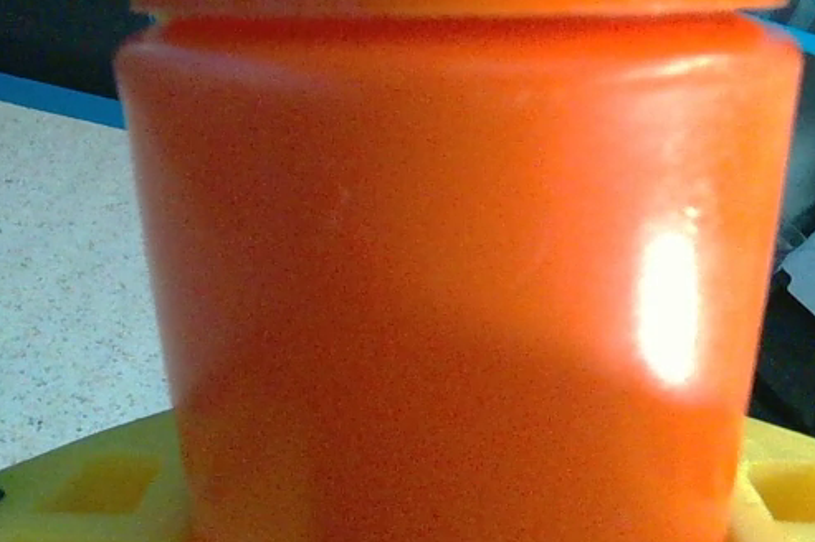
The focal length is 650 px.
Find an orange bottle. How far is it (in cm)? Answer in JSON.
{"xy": [458, 119], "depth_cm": 4.1}
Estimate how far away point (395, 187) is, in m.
0.043
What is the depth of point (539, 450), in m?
0.048
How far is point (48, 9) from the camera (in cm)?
59.8
